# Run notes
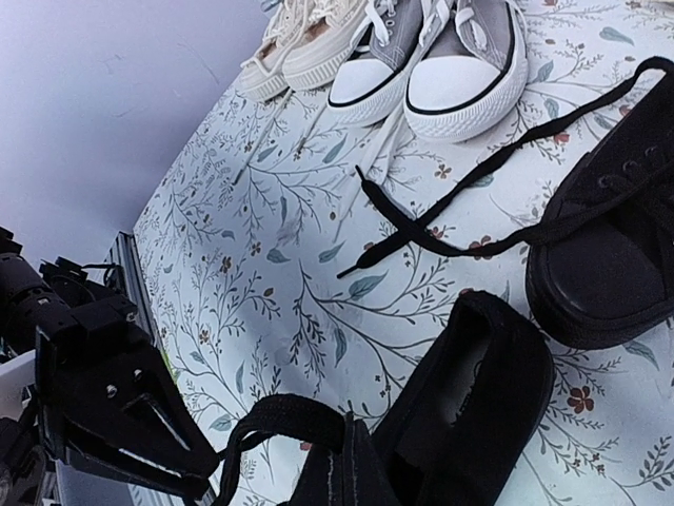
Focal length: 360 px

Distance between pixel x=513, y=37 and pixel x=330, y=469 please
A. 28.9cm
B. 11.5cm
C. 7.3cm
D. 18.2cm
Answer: A. 28.9cm
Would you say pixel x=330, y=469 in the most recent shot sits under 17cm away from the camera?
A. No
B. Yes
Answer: B. Yes
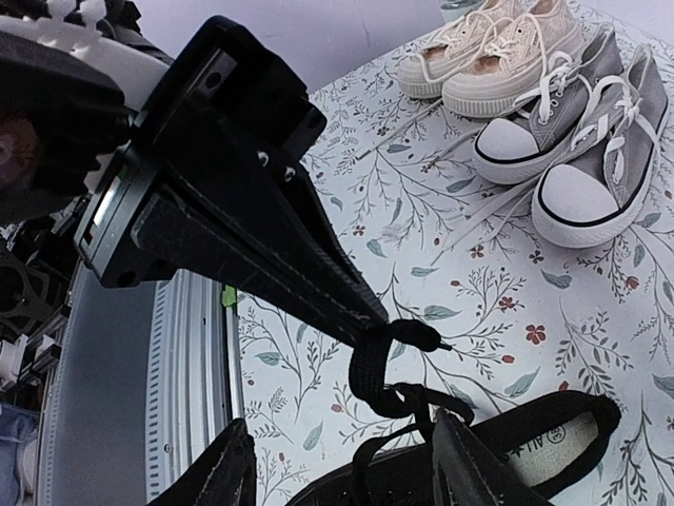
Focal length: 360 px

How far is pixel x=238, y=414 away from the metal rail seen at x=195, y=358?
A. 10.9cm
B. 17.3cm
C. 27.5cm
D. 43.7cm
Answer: A. 10.9cm
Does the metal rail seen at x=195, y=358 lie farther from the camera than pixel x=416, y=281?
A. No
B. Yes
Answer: B. Yes
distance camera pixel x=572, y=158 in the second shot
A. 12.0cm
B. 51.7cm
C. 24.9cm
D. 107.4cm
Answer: C. 24.9cm
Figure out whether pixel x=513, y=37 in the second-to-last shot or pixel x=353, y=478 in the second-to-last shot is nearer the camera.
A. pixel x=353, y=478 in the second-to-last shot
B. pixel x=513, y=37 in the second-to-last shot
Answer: A. pixel x=353, y=478 in the second-to-last shot
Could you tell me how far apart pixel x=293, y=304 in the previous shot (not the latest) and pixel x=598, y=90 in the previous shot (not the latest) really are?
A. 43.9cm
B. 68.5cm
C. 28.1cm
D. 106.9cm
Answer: C. 28.1cm
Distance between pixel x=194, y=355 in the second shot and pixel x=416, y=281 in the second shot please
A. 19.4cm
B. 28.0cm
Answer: B. 28.0cm
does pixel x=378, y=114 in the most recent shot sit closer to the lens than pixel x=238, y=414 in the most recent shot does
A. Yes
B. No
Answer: B. No
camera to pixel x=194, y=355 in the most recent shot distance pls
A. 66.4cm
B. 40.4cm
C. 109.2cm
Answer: B. 40.4cm
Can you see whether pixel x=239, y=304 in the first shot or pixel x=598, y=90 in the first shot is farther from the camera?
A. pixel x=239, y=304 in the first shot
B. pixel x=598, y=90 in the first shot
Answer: A. pixel x=239, y=304 in the first shot
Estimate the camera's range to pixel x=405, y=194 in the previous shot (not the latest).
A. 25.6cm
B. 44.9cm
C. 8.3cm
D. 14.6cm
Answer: A. 25.6cm
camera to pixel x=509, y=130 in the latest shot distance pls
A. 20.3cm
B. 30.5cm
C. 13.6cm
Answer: B. 30.5cm
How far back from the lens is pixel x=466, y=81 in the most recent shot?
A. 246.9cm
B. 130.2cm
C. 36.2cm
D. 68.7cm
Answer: C. 36.2cm
